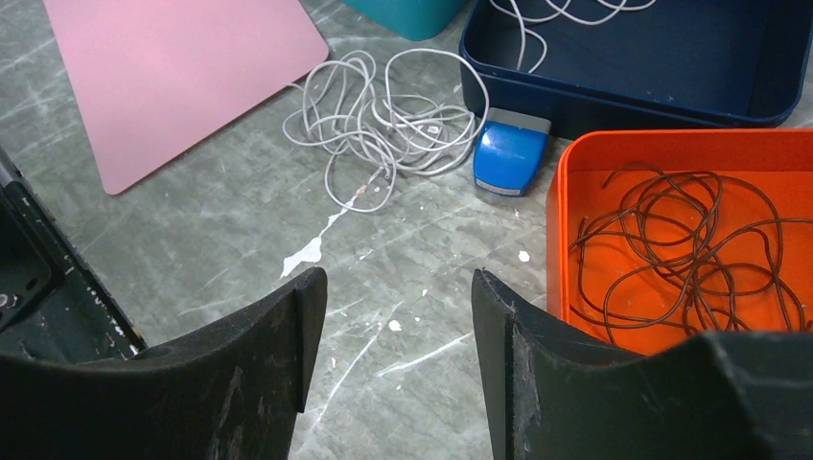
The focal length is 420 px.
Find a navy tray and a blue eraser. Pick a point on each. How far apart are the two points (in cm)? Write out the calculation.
Navy tray: at (689, 62), depth ≈ 28.3 cm
Blue eraser: at (509, 149), depth ≈ 26.7 cm
Offset in the image plane ≈ 14.3 cm
Depth offset = 28.3 - 26.7 = 1.6 cm
Straight-line distance = √(offset in the image plane² + depth offset²) = √(14.3² + 1.6²) = 14.4 cm
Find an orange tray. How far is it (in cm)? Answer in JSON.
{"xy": [760, 155], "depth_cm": 23.2}
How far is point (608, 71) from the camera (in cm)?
29.2
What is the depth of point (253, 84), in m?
0.341
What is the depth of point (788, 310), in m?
0.232
